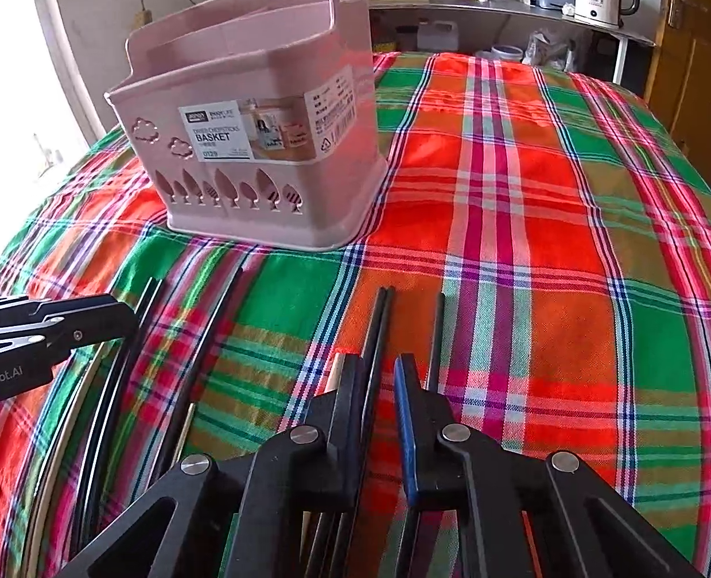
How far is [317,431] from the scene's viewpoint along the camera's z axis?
0.080 metres

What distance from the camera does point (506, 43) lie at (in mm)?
1080

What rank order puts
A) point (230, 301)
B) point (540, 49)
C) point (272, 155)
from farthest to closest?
point (540, 49) > point (230, 301) > point (272, 155)

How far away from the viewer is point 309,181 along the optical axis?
6.37 inches

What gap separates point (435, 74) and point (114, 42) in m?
1.336

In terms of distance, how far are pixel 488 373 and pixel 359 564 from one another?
90 mm

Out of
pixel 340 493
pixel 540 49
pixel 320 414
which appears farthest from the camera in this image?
pixel 540 49

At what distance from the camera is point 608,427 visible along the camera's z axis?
0.352ft

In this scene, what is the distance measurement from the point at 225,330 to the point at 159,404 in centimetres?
5.1

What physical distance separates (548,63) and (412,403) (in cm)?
145.0

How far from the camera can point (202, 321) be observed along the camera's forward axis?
171 mm

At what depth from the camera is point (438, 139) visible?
24.7 cm

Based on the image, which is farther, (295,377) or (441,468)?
(295,377)

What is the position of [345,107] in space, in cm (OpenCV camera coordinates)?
(-0.6, -8.7, 15.5)

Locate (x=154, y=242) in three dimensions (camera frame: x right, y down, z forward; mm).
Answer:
(-141, -31, 217)

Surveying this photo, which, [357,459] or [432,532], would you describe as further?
[432,532]

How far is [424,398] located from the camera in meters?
0.096

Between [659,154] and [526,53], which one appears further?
[526,53]

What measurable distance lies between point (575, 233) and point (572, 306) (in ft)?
0.178

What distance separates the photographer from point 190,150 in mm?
167

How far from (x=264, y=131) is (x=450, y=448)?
14.1 cm

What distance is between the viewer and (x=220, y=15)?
0.574ft

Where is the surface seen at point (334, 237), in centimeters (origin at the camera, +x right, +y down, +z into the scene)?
(-1.1, -2.8, 18.9)
